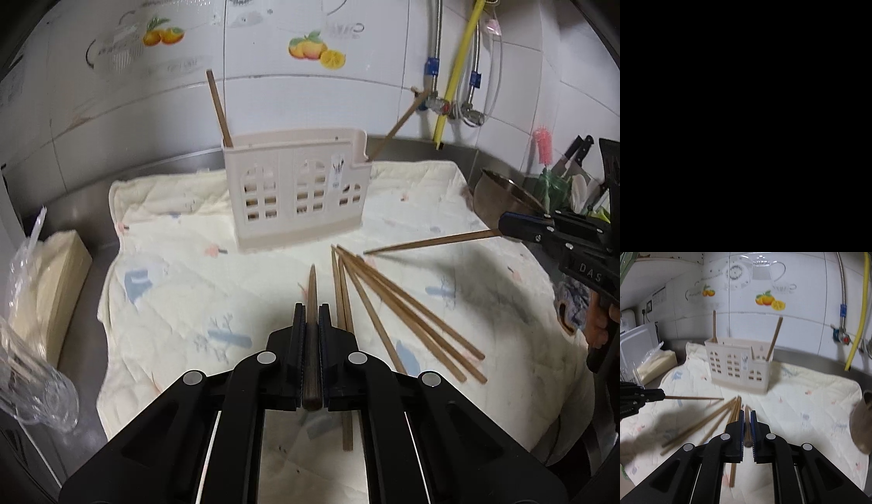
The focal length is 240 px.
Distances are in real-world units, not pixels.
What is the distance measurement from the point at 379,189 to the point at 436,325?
0.970 feet

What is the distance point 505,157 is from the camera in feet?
1.47

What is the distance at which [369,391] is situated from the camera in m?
0.06

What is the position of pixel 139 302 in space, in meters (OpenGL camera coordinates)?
(-0.207, -0.063, -0.225)

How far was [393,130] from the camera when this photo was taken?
0.838 ft

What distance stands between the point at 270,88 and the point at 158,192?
0.759 feet

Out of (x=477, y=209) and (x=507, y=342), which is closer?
(x=507, y=342)

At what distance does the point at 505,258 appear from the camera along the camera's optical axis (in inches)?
12.72

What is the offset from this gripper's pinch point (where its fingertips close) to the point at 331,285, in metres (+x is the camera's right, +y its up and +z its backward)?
(0.022, -0.005, -0.145)

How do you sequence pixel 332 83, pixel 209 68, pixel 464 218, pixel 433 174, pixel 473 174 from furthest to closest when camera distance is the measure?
pixel 473 174
pixel 433 174
pixel 464 218
pixel 332 83
pixel 209 68

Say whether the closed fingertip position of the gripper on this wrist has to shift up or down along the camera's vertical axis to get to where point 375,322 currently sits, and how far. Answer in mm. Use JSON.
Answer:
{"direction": "down", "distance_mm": 40}

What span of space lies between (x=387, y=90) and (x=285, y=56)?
207mm

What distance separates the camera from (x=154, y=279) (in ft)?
0.83

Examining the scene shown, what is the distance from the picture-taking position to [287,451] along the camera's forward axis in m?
0.14

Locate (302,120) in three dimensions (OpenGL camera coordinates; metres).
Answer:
(-0.016, 0.219, -0.360)

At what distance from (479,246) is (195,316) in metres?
0.45

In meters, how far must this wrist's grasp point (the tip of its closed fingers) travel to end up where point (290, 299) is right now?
0.13

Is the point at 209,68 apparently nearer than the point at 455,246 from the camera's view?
Yes

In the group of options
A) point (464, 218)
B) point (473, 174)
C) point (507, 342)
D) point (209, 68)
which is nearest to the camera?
point (507, 342)

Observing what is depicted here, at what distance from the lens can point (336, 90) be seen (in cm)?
34.1

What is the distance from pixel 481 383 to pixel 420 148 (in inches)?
17.92

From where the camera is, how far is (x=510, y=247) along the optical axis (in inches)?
13.82

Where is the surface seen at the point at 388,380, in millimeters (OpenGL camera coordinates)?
(24, -41, -65)

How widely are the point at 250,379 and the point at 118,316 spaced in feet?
0.83

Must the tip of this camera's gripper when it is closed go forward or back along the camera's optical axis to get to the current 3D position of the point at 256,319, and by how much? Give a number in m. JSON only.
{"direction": "forward", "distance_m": 0.104}

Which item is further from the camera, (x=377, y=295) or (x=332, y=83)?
(x=332, y=83)

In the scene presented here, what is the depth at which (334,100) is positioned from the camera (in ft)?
1.15
